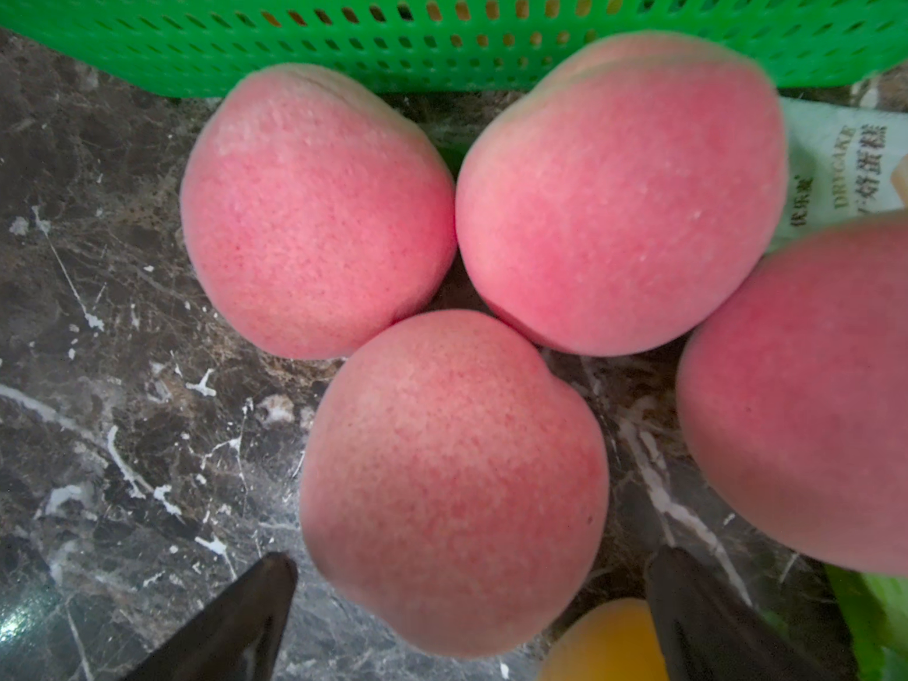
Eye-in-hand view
<question>The green basket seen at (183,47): left or right of the hand?</question>
<answer>Left.</answer>
<question>What's the approach distance from the fingertips to the green basket?</question>
<answer>84 millimetres.</answer>
<question>How big a vertical shift, in the gripper's own frame, aims the gripper at the green basket?</question>
<answer>Up: 111 millimetres.</answer>
